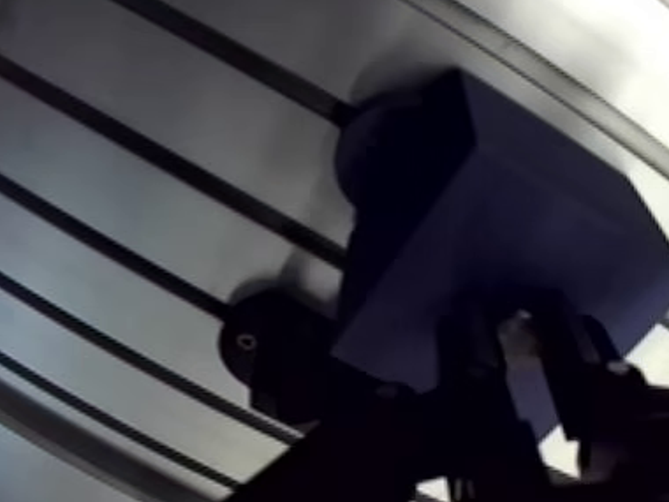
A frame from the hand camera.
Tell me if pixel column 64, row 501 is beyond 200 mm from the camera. yes
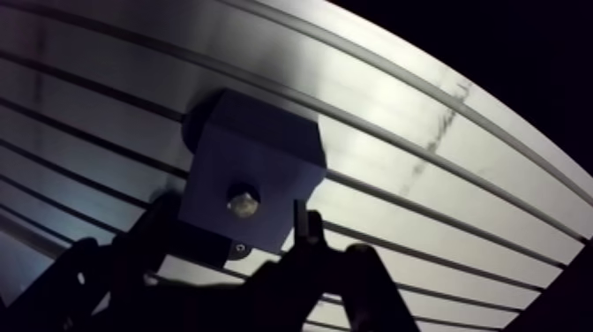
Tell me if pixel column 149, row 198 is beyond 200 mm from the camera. yes
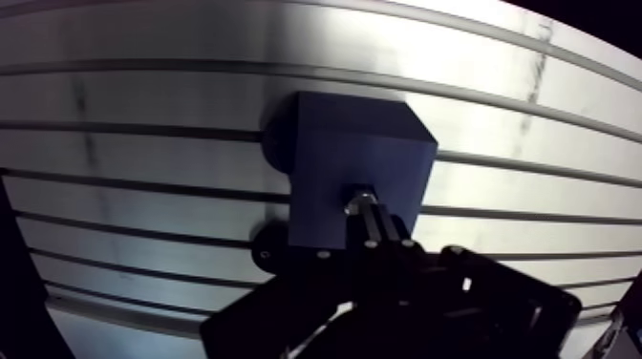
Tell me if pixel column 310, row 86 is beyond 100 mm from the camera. yes
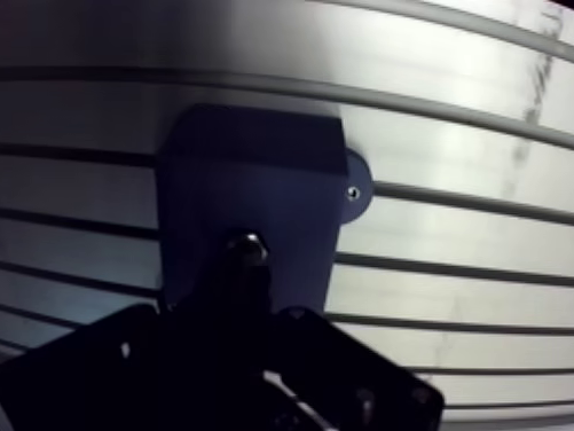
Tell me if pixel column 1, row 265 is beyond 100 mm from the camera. yes
